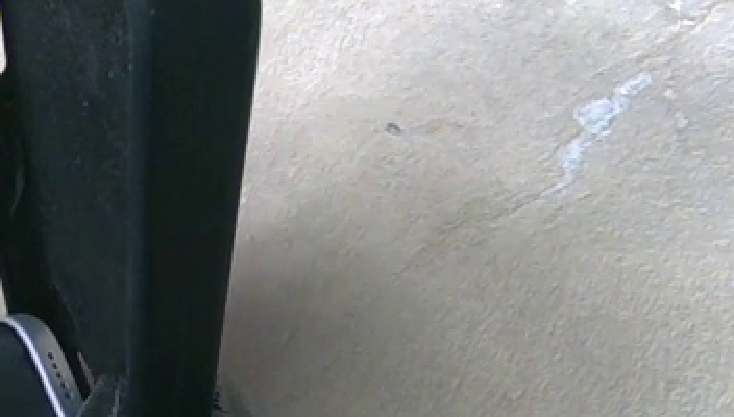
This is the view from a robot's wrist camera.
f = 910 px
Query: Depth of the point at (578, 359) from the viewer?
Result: 16 centimetres.
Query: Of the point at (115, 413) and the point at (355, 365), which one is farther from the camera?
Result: The point at (355, 365).
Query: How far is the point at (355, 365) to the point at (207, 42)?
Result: 10 centimetres.
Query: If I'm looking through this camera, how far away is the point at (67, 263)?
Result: 16 centimetres.
